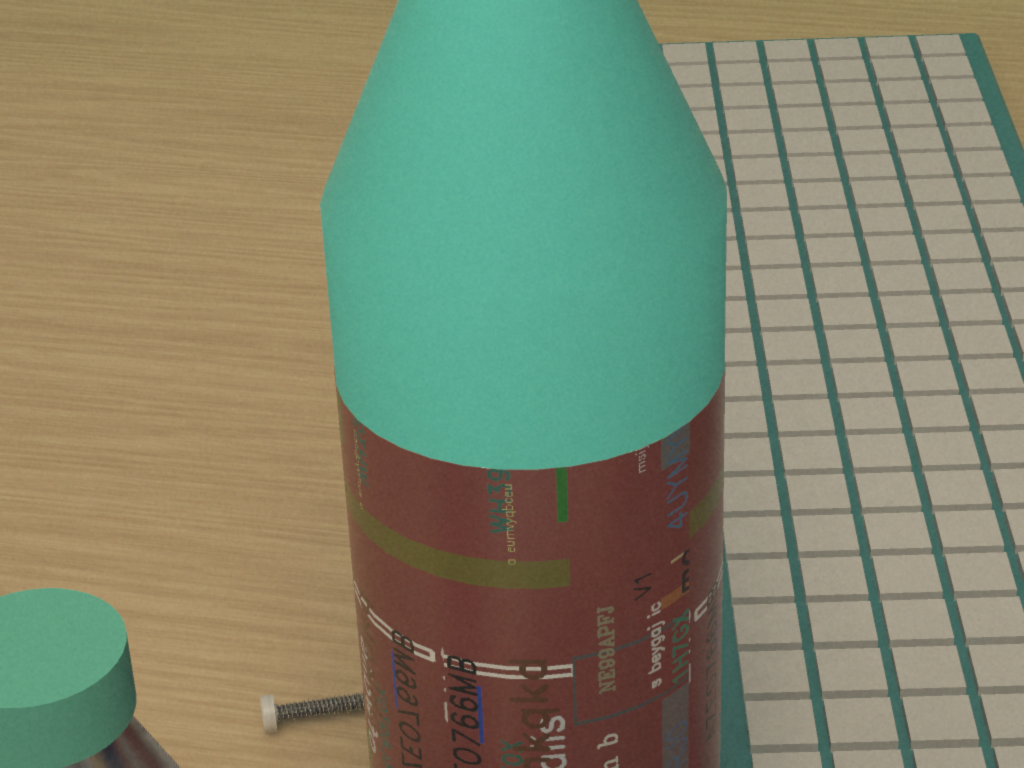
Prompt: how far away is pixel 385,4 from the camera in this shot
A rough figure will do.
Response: 99 centimeters or so.

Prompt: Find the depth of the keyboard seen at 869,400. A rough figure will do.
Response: The depth is 69 centimeters.

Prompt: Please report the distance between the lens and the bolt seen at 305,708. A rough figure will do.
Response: 61 centimeters, roughly.

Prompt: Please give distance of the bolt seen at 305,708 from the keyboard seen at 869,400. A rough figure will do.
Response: It comes to 19 centimeters.

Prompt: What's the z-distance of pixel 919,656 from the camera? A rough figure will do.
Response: Looks like 60 centimeters.

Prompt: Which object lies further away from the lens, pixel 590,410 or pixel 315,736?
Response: Pixel 315,736.

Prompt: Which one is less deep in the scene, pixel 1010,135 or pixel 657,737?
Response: Pixel 657,737 is in front.

